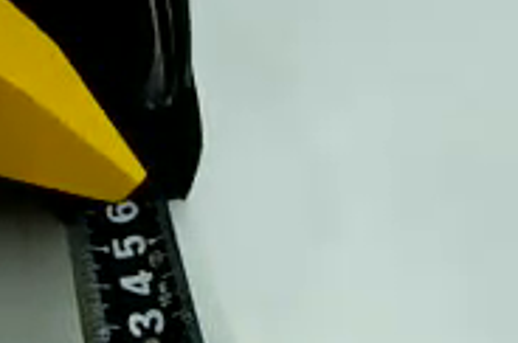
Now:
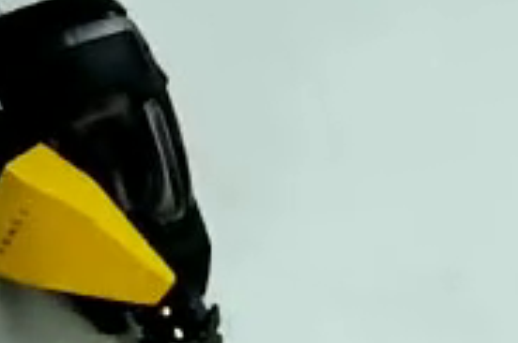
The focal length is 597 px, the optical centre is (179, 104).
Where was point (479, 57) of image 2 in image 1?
out of view
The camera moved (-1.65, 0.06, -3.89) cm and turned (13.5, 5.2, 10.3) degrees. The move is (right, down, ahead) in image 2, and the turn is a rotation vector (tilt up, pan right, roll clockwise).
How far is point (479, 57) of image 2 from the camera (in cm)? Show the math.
Match in image 1: out of view, so can't triangulate
Depth ~ 28.0 cm
